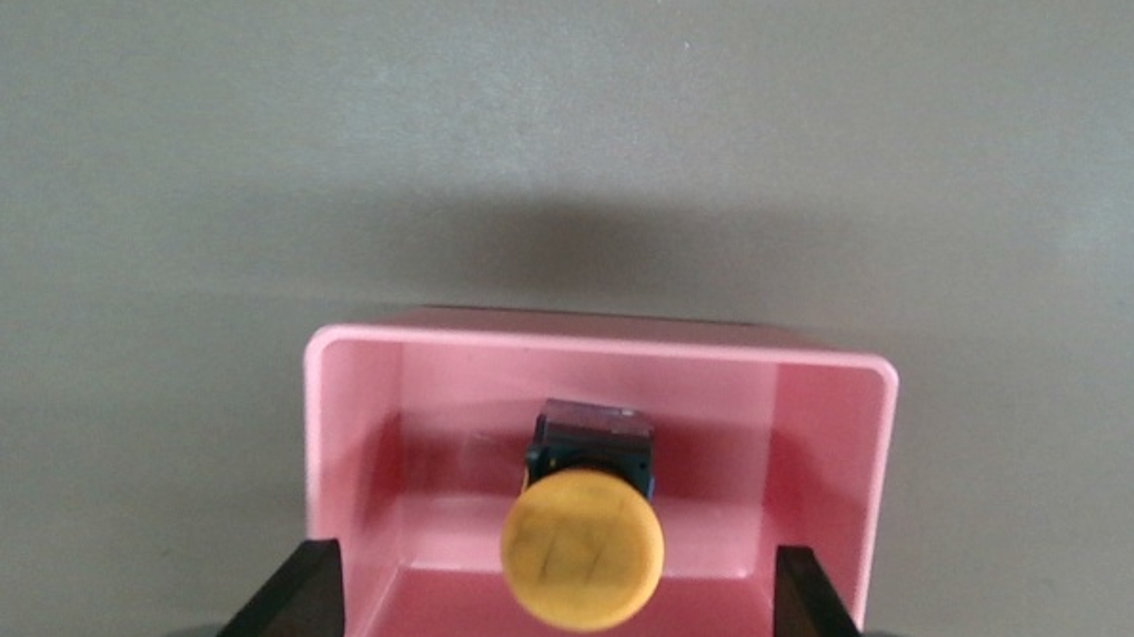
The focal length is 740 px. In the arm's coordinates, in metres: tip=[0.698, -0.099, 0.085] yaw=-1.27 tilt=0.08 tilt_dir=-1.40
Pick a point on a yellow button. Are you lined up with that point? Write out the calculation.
Yellow button: pixel (581, 548)
Spot straight below the gripper: (564, 554)
Gap right in the image: about 0.003 m
Gap up in the image: about 0.001 m
Image right, in the arm's axes = (cos(yaw), sin(yaw)) = (cos(-1.27), sin(-1.27)) = (0.296, -0.955)
Image up, in the arm's axes = (-sin(yaw), cos(yaw)) = (0.955, 0.296)
Move = gap right * image right + gap up * image up = 0.003 * (0.296, -0.955) + 0.001 * (0.955, 0.296) = (0.002, -0.003) m
New position = tip + move = (0.698, -0.099) + (0.002, -0.003) = (0.700, -0.102) m
Length of the move = sqrt(0.002^2 + (-0.003)^2) = 0.004 m
Lined up (within 0.02 m)? 0.004 < 0.02, so yes
